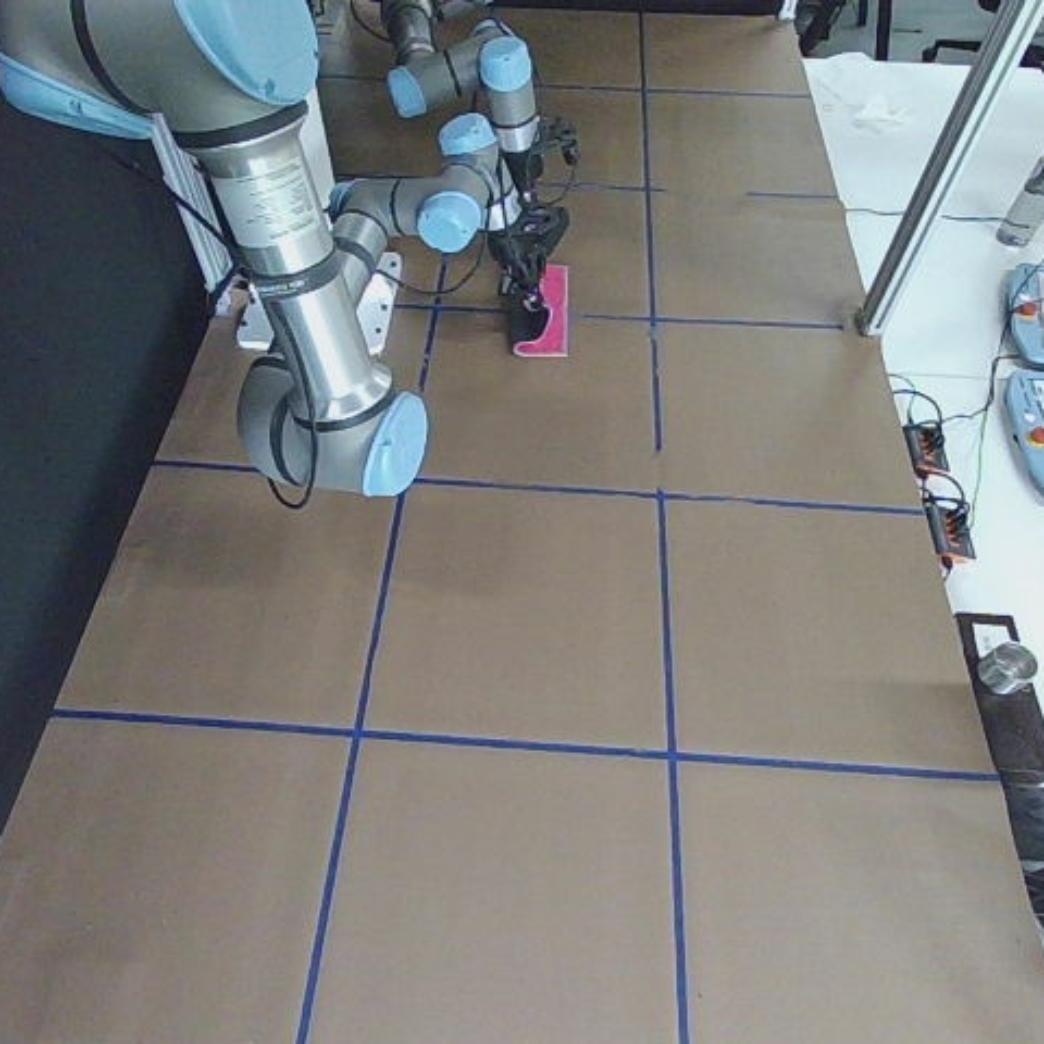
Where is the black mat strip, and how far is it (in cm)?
(1023, 747), 105.2 cm
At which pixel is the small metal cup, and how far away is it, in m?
(1001, 668), 1.083 m
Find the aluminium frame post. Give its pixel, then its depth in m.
(947, 192), 1.185 m
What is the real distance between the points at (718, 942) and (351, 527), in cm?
72.4
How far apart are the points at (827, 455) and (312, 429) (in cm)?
84.3
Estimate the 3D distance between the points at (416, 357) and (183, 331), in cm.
49.7
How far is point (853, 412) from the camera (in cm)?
134.1
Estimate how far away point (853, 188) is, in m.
1.876
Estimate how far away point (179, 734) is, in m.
1.024
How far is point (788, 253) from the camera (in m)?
1.579
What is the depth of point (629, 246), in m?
1.583
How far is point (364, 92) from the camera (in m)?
1.925
